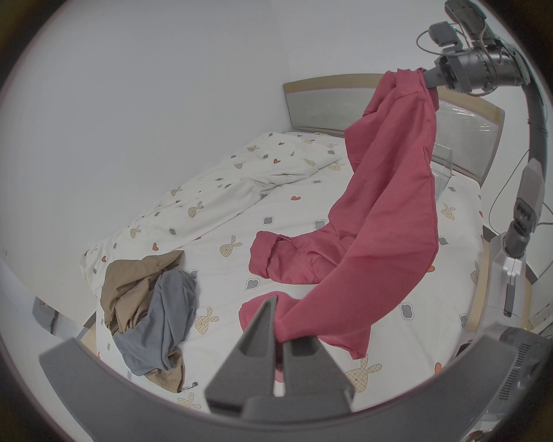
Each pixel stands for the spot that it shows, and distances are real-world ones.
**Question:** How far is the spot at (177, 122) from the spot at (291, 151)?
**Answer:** 72.6 centimetres

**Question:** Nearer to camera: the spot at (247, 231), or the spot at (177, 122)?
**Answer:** the spot at (247, 231)

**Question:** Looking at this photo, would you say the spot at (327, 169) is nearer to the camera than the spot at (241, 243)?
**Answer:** no

